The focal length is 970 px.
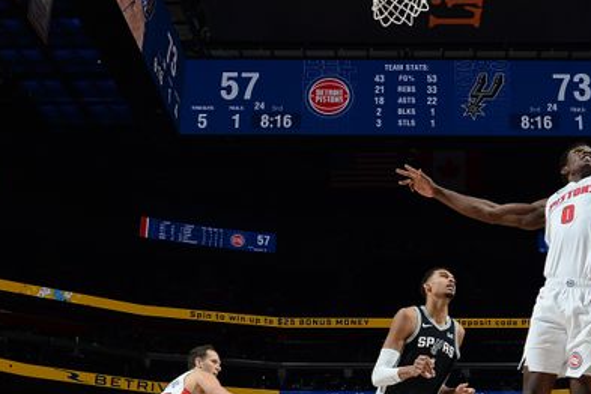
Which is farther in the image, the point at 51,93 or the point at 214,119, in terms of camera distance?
the point at 51,93

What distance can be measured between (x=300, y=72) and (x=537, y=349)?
973 centimetres

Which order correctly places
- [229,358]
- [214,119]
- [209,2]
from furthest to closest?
[229,358], [209,2], [214,119]

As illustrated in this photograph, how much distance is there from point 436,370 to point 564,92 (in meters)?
9.03

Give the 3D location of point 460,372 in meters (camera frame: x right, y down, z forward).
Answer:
(5.16, 5.46, 29.84)

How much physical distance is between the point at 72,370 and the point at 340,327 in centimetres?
785

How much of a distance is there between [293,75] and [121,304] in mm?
16182

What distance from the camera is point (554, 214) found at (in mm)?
6059

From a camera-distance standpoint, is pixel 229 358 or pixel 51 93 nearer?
pixel 51 93

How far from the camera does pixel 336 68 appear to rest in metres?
14.9

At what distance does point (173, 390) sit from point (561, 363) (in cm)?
390

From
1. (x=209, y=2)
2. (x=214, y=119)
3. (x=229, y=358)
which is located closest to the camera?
(x=214, y=119)

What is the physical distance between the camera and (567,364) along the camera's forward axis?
221 inches

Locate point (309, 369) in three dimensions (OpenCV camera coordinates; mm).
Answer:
(439, 5524, 31035)

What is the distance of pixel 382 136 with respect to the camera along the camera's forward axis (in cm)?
1459

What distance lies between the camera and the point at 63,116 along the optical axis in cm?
1912

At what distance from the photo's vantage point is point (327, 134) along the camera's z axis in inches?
560

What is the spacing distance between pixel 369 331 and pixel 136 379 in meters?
7.68

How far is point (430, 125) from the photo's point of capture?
1449 cm

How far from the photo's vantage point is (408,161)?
24984 millimetres

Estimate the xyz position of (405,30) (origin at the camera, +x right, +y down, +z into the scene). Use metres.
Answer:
(2.05, -3.08, 18.13)

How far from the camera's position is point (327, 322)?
2985cm
